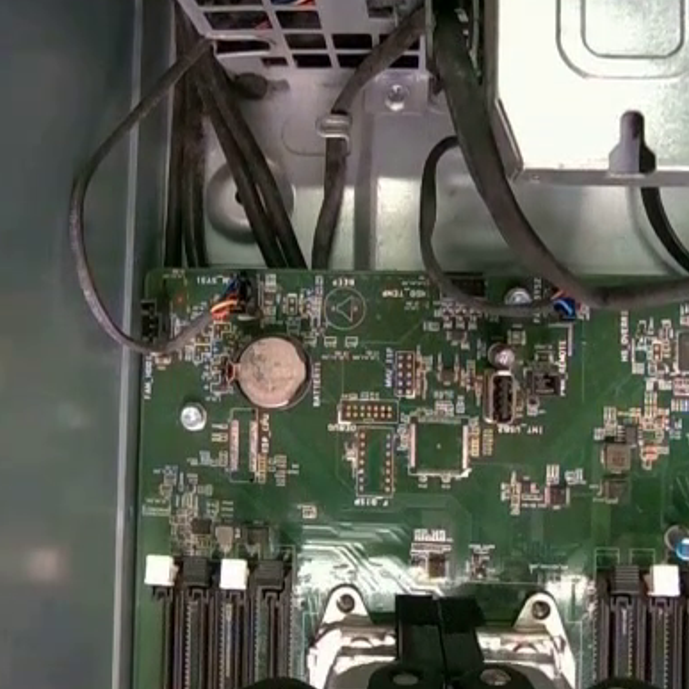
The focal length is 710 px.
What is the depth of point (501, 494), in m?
0.203
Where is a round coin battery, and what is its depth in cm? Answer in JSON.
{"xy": [273, 371], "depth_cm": 20.1}
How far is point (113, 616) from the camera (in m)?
0.198
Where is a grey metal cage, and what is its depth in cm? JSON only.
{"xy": [632, 32], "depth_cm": 12.4}
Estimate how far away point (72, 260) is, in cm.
17.3
